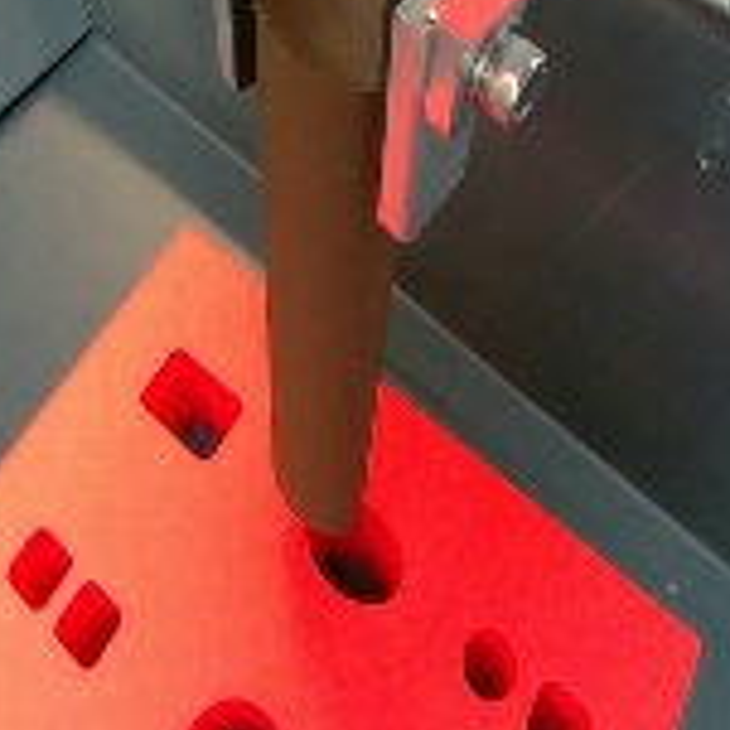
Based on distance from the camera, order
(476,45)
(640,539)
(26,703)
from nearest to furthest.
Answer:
(476,45)
(26,703)
(640,539)

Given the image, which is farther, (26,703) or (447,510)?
(447,510)

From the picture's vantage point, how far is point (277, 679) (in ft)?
0.833

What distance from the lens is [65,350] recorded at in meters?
0.351

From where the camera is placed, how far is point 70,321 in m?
0.357

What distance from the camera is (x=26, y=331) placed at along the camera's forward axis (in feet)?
1.158

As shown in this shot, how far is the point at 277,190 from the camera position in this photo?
0.151m

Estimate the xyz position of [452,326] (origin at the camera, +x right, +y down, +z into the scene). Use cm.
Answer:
(4.0, -1.4, 36.2)

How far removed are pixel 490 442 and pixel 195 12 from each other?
0.214 m

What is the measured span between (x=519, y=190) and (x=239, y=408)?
0.132 m

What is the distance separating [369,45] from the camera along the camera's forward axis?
13.2 centimetres

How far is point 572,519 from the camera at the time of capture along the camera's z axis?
33.4cm

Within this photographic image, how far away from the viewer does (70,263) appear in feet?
1.211

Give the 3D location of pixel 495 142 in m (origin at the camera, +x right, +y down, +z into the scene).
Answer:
(0.053, -0.069, 0.311)

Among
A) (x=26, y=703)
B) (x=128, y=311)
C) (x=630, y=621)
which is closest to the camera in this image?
(x=26, y=703)

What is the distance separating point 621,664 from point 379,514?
8.7cm

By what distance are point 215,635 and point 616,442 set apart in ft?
0.597

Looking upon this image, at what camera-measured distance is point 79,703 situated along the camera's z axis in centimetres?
24.7

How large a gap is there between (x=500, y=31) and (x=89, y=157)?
0.335m

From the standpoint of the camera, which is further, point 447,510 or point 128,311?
point 128,311

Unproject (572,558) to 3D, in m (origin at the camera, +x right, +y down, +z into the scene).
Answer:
(0.072, 0.050, 0.276)

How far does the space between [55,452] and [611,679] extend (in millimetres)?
203
